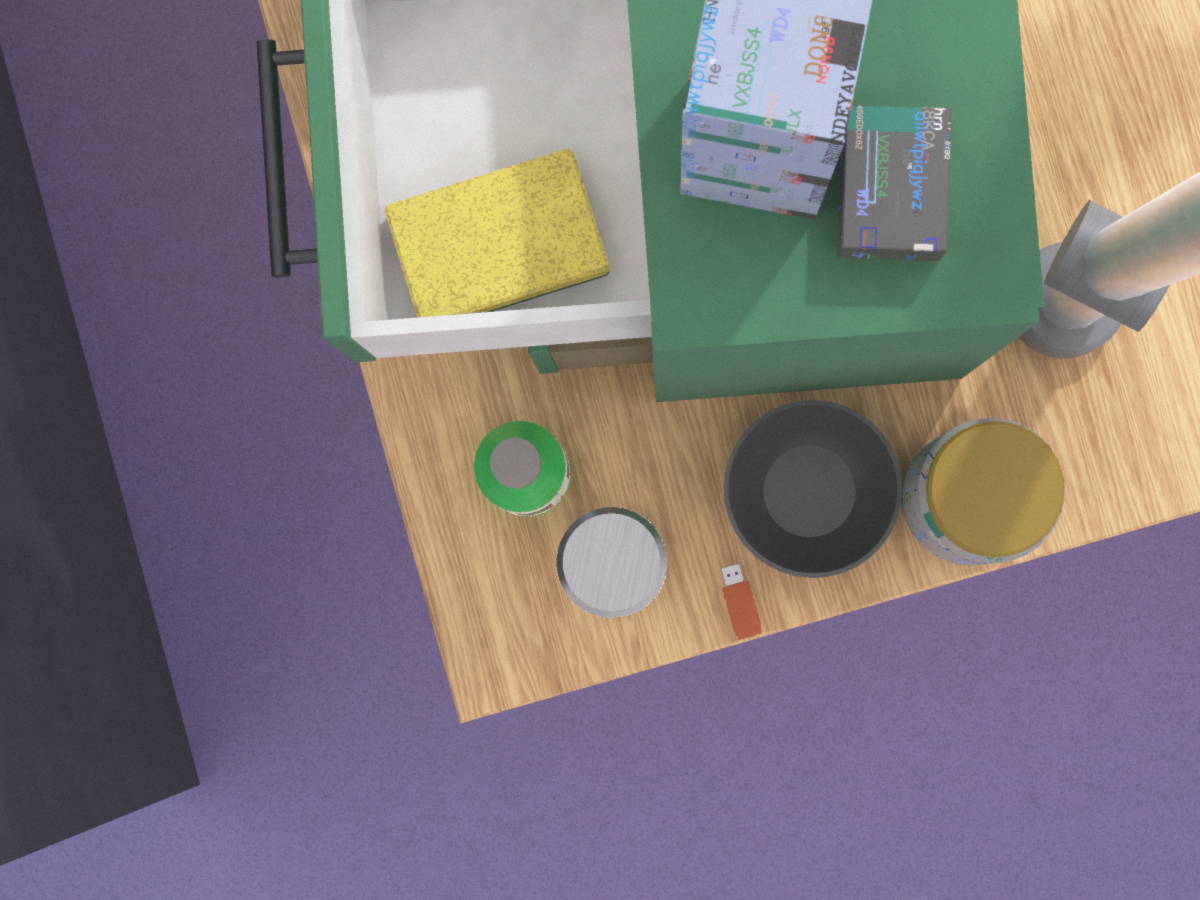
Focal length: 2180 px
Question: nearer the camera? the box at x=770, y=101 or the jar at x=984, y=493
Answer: The box

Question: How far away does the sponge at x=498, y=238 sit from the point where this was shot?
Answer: About 1.25 meters

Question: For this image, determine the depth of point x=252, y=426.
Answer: About 2.18 meters

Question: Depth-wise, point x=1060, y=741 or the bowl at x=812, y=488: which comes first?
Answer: The bowl at x=812, y=488

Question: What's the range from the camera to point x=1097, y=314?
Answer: About 1.31 meters

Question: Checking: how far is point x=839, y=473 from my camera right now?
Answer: About 1.41 meters

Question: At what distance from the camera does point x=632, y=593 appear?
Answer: About 1.29 meters

